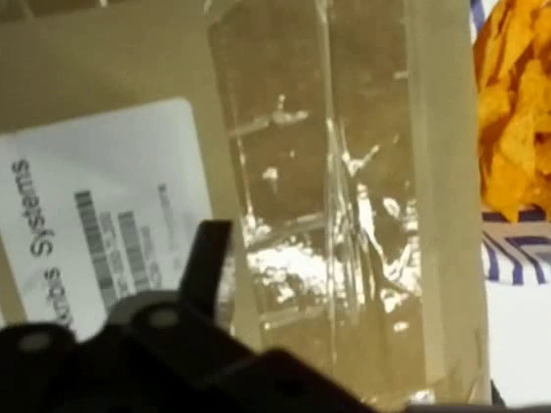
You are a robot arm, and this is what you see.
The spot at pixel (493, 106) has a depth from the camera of 27.5 cm.
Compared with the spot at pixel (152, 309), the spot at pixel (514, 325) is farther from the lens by 26.0 cm.
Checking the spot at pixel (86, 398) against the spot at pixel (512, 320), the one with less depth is the spot at pixel (86, 398).
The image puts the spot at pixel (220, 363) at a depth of 10.2 cm.
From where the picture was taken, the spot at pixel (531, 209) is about 29.9 cm away.
